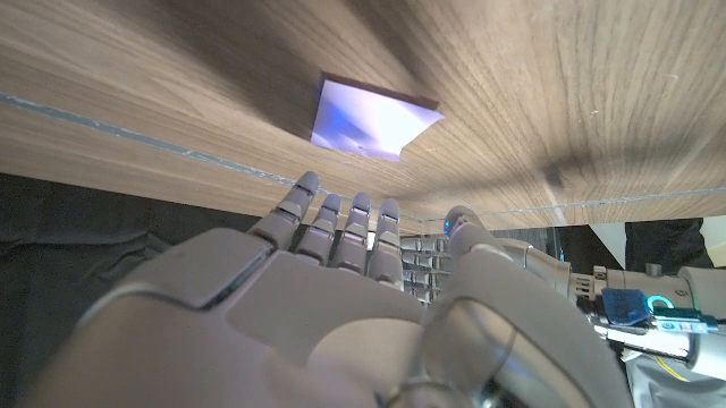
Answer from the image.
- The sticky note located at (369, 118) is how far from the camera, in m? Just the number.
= 0.172
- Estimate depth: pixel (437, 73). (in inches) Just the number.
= 5.2
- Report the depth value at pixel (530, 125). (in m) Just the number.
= 0.175
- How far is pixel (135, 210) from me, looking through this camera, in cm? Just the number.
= 39.6
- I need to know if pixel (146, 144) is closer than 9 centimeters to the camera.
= No
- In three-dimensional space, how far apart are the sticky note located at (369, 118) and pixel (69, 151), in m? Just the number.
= 0.296
